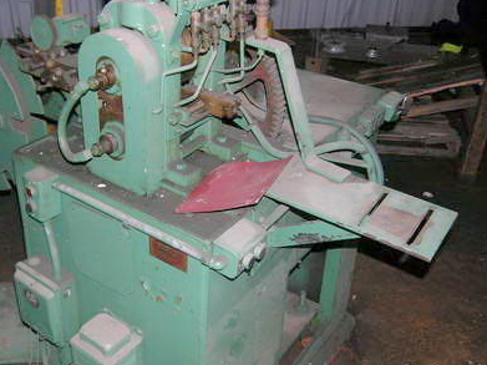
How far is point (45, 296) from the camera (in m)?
1.505
